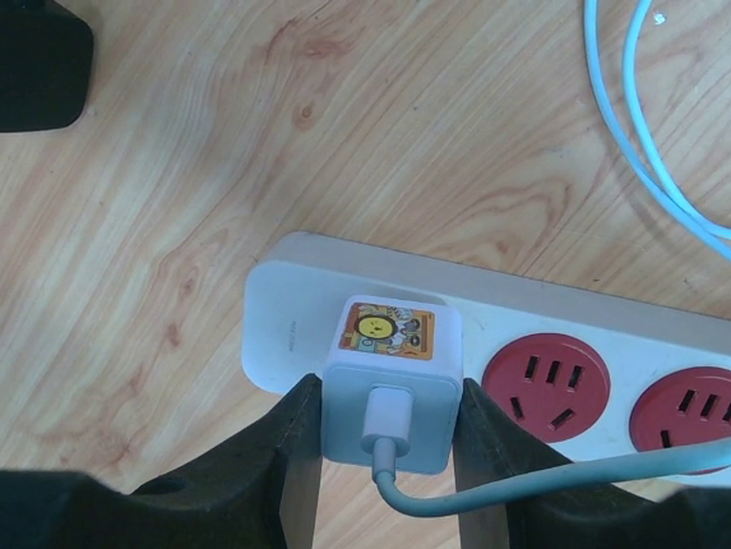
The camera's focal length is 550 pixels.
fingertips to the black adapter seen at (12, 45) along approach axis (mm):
61
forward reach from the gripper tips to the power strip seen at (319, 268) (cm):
2.9
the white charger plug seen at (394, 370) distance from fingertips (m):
0.024
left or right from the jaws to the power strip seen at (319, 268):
left
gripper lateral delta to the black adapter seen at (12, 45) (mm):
100 left
